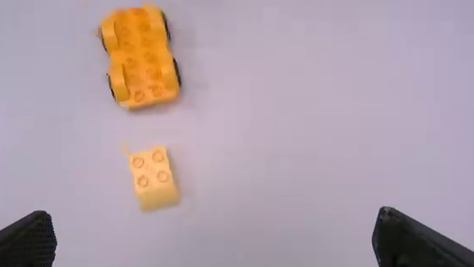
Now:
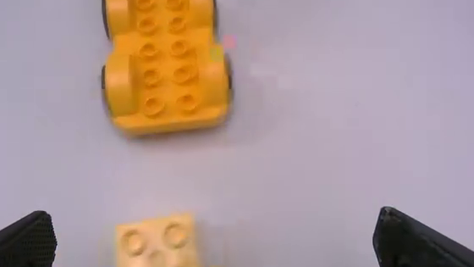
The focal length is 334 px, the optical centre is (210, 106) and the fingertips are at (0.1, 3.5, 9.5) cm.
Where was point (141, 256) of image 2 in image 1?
[142, 167]
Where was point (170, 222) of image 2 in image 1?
[155, 150]
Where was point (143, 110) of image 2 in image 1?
[133, 97]
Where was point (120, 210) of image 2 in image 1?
[129, 148]
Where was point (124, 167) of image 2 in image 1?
[127, 127]
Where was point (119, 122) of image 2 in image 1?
[121, 104]
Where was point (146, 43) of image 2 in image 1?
[128, 57]
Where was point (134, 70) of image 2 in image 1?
[125, 74]
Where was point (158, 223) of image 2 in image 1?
[149, 152]
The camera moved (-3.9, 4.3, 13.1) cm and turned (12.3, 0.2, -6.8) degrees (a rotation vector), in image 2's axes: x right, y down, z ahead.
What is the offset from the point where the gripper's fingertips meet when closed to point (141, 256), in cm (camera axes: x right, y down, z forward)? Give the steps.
In image 1: (142, 167)
Lens distortion: small, but the point shifts too little to triangulate reliably
Depth by eye ≈ 12.7 cm
Right of the camera = (x - centre x) × depth / focal length = (141 - 210) × 12.7 / 334 = -2.6 cm
Down from the camera = (y - centre y) × depth / focal length = (256 - 106) × 12.7 / 334 = 5.7 cm
From the fingertips = (right, down, depth) - fingertips = (-2.6, 5.7, 12.7) - (0.1, 3.5, 9.5) = (-2.7, 2.2, 3.2) cm
Between the fingers? no
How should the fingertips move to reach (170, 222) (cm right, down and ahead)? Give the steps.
In image 1: (155, 150)
Lens distortion: small
Without the rotation = (155, 150) rotated by (-12.3, -0.2, 6.8) degrees = (141, 219)
Shift in x = 141 - 170 = -29 px
Pixels from centre = 141 - 210 = -69 px
Depth = (focal length × move right - pixels from centre × move ahead) / shift = (334 × (-3.9) - (-69) × 13.1) / (-29) = (-1302.6 - (-903.9)) / (-29) = -398.7 / (-29) = 13.7 cm
Right of the camera = (x - centre x) × depth / focal length = (170 - 210) × 13.7 / 334 = -1.6 cm
Down from the camera = (y - centre y) × depth / focal length = (222 - 106) × 13.7 / 334 = 4.8 cm
From the fingertips = (right, down, depth) - fingertips = (-1.6, 4.8, 13.7) - (0.1, 3.5, 9.5) = (-1.7, 1.3, 4.2) cm
Between the fingers? no
